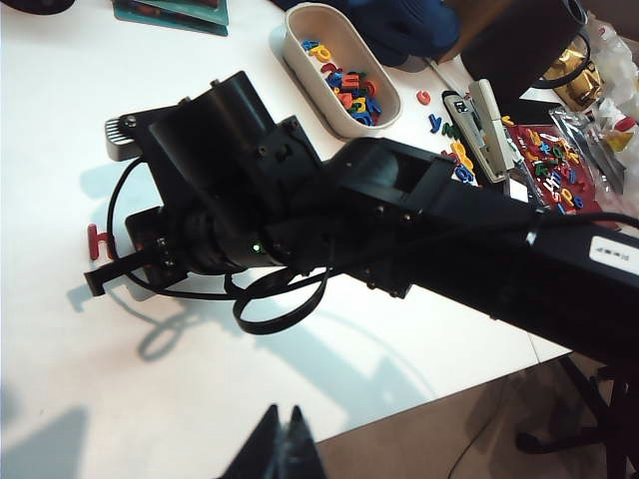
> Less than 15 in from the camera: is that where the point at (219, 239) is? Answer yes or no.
Yes.
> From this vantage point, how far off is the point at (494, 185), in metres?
0.712 m.
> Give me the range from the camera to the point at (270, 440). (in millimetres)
86 mm.
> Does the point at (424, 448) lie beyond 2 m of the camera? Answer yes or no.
No.
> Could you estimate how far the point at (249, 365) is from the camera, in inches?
16.6 in.
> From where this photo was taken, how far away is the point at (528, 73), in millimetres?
772 mm.
